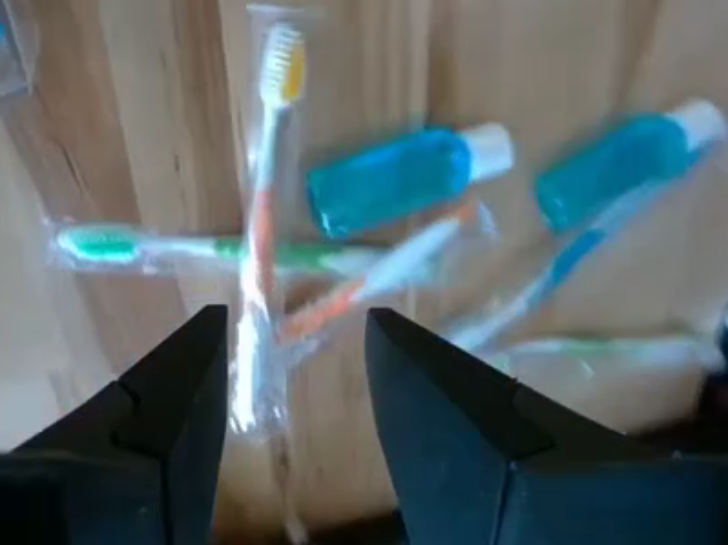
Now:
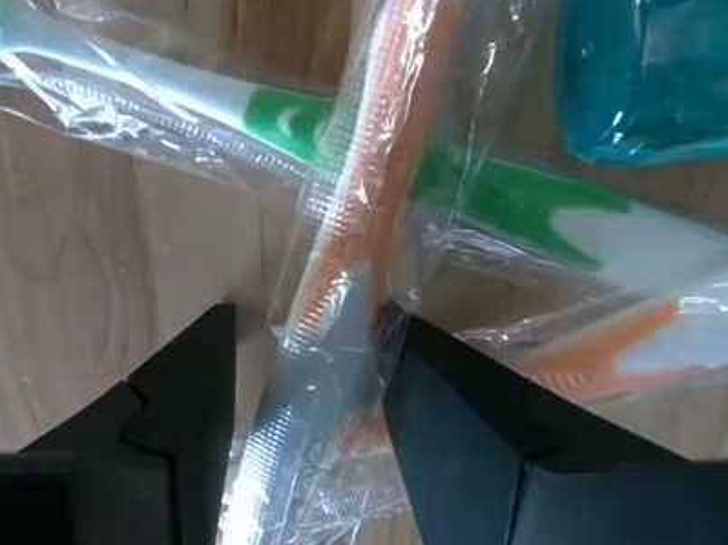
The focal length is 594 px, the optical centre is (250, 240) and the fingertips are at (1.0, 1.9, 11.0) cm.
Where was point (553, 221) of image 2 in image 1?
[319, 261]
